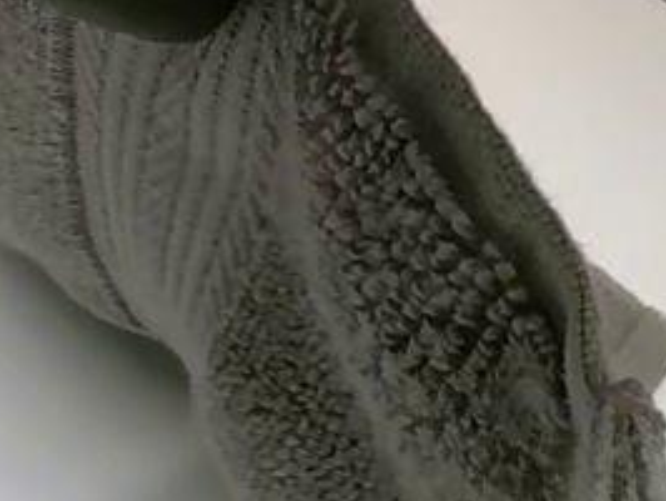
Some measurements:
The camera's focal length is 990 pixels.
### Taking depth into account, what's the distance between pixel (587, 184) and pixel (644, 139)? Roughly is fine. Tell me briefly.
Approximately 3 inches.

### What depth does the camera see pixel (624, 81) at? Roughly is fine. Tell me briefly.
That's 24 inches.

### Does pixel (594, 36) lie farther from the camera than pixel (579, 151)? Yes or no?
Yes.

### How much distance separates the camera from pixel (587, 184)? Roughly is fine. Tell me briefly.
The depth is 21 inches.

